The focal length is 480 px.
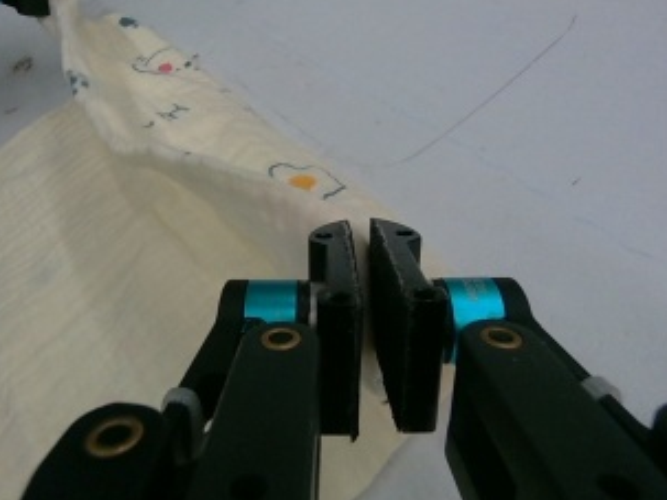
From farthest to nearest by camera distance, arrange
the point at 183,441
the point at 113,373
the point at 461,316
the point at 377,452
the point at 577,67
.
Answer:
the point at 577,67 > the point at 113,373 > the point at 377,452 > the point at 461,316 > the point at 183,441

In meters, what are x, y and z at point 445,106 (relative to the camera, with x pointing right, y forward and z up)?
(0.050, 0.217, 0.064)

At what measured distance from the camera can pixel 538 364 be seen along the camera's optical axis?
6.5cm

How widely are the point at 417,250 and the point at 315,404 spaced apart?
2.11 inches

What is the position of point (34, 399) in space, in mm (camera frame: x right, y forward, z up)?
(-118, 182, -59)

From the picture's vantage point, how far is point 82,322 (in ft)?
0.647

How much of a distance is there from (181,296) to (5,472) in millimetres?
88

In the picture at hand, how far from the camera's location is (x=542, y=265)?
0.547ft

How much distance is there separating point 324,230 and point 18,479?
152 mm

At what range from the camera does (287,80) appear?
0.834 ft

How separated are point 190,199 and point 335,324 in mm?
163

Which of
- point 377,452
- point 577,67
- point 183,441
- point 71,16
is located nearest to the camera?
point 183,441

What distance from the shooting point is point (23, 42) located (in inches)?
14.19

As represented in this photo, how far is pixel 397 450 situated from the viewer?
0.476 feet

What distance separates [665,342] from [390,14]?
209mm

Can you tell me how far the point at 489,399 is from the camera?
0.062 metres

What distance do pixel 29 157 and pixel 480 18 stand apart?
264 mm

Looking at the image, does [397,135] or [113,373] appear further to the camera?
[397,135]

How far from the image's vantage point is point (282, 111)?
0.241 m

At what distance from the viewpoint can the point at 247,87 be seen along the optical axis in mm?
259

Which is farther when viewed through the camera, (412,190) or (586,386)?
(412,190)

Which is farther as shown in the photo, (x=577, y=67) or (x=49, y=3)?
(x=49, y=3)

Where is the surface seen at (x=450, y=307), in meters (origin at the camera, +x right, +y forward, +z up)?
(0.020, 0.082, -0.010)
